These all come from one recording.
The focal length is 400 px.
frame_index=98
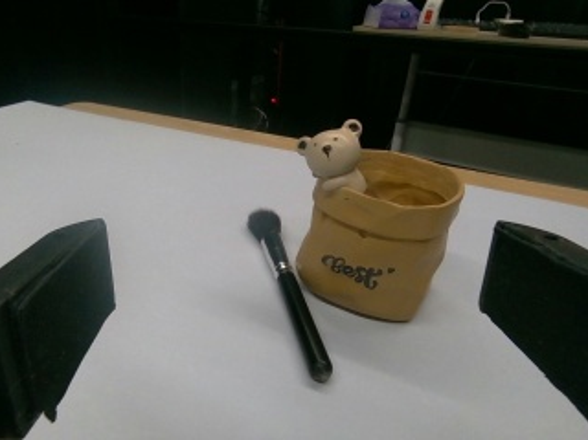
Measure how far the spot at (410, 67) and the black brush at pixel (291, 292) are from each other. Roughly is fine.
~60 inches
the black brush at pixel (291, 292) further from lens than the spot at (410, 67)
No
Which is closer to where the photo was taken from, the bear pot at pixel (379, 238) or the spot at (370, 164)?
The bear pot at pixel (379, 238), it seems.
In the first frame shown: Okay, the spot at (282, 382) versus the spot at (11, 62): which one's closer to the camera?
The spot at (282, 382).
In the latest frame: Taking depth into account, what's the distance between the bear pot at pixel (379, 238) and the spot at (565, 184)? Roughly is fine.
Estimated: 64 inches.
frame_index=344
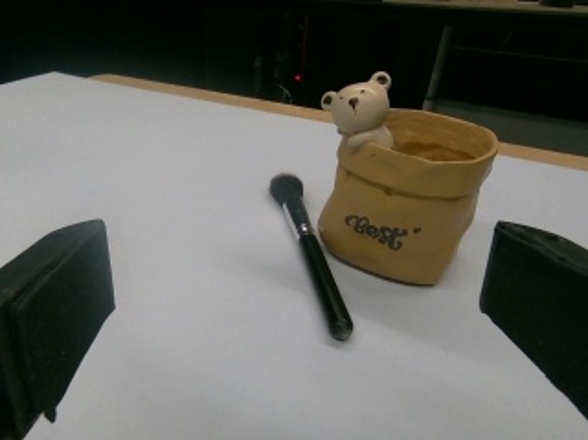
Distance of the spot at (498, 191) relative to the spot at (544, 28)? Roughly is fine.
~32 inches
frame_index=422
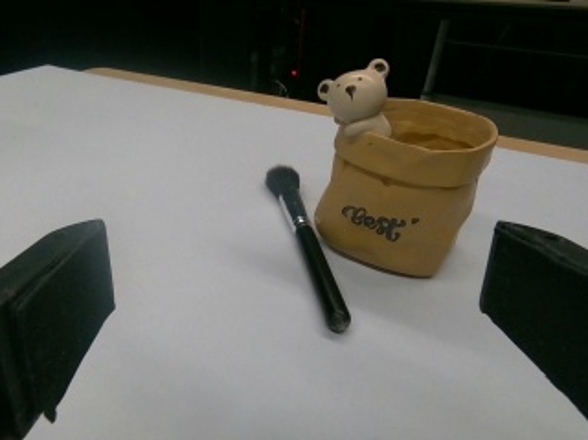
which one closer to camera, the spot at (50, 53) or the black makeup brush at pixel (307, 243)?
the black makeup brush at pixel (307, 243)
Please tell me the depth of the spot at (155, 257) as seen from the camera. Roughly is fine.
9 inches from the camera.
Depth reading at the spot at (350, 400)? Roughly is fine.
Roughly 6 inches.
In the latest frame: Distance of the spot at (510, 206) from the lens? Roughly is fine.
Roughly 12 inches from the viewpoint.
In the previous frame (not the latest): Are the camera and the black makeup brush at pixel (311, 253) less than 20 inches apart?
Yes
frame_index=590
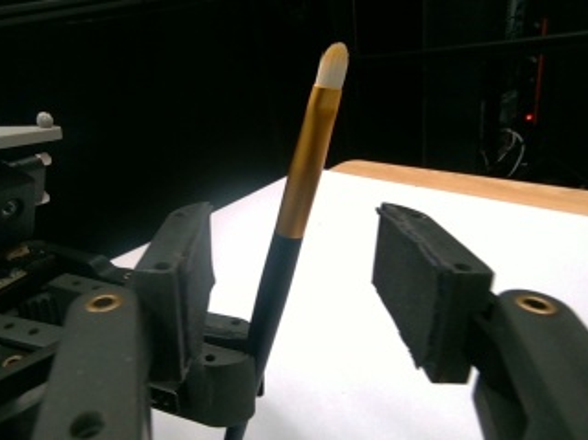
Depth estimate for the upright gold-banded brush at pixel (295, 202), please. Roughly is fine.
About 4 inches from the camera.
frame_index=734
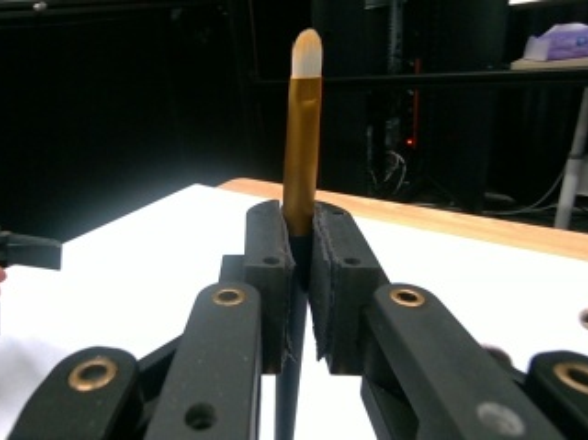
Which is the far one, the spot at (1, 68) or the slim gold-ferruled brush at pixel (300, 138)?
The spot at (1, 68) is farther.
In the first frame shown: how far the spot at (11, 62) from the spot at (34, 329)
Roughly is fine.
Around 60 inches, point to point.
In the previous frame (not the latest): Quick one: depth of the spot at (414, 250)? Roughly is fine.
Its depth is about 3 inches.
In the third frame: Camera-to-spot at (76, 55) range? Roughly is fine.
Depth: 54 inches.
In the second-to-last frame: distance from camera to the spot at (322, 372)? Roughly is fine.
It's roughly 11 inches from the lens.
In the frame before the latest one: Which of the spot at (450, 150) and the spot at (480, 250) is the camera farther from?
It would be the spot at (450, 150).
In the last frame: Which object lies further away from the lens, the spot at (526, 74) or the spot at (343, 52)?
The spot at (343, 52), it's more distant.
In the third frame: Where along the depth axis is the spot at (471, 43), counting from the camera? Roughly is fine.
About 59 inches from the camera.
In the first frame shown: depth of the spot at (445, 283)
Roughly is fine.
I'd estimate 11 inches.
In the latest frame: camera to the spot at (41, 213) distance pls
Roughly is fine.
I'd estimate 43 inches.
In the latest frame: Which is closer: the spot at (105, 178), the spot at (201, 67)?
The spot at (105, 178) is the nearer one.
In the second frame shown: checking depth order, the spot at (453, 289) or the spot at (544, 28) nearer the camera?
the spot at (453, 289)
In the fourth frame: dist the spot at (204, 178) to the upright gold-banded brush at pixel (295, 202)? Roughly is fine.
It comes to 49 inches.
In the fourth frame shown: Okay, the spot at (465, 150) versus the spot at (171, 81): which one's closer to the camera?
The closer one is the spot at (171, 81).
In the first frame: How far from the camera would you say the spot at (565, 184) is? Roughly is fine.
Estimated at 60 inches.
